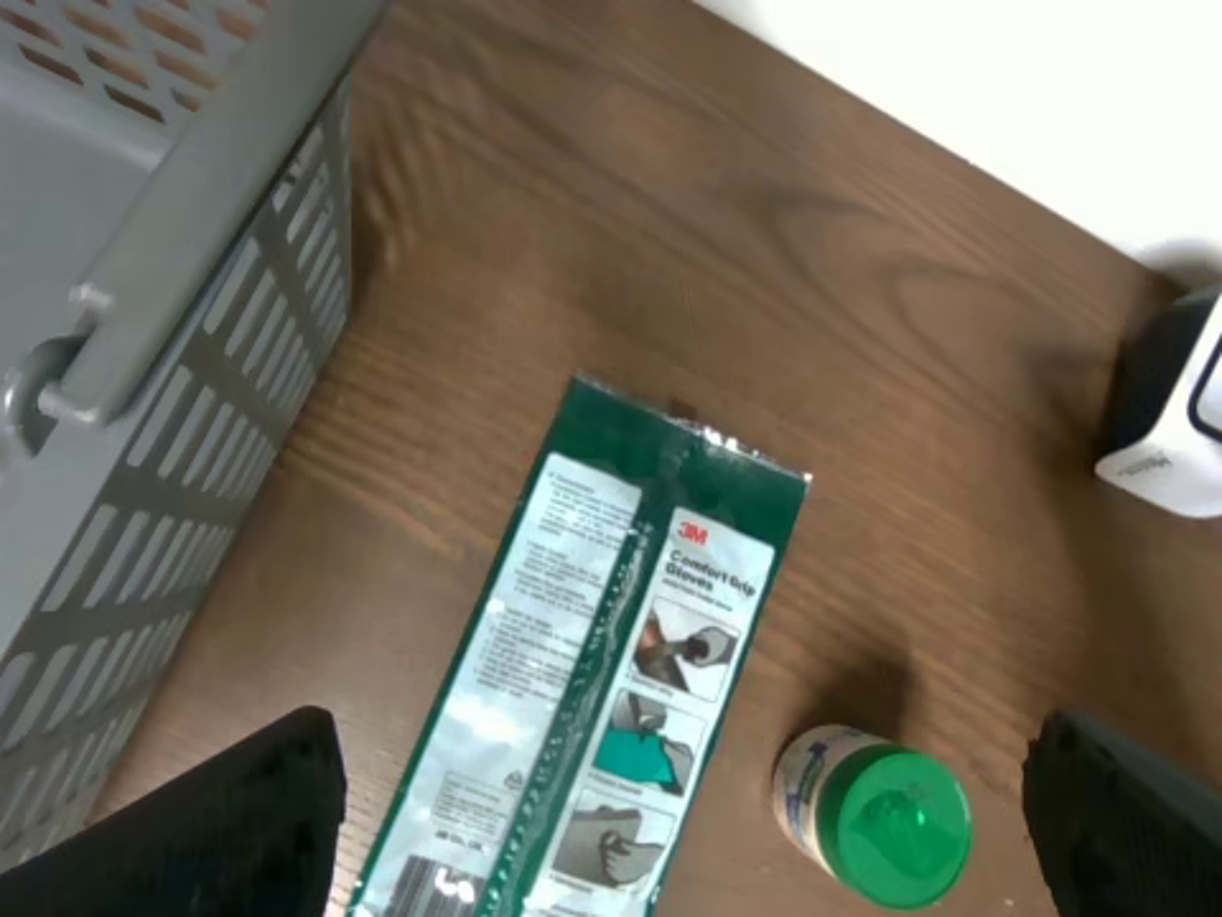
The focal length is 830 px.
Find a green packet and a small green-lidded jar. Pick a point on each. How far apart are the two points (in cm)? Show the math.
Green packet: pixel (566, 742), depth ≈ 39.5 cm
Small green-lidded jar: pixel (871, 806), depth ≈ 35.8 cm
Gap in the image plane ≈ 13.9 cm
Depth gap = 39.5 - 35.8 = 3.7 cm
Straight-line distance = √(gap in the image plane² + depth gap²) = √(13.9² + 3.7²) = 14.4 cm
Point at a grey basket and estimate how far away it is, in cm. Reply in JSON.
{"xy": [108, 266], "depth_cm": 13.7}
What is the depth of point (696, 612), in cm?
42.2
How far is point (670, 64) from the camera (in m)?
0.483
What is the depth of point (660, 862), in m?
0.398
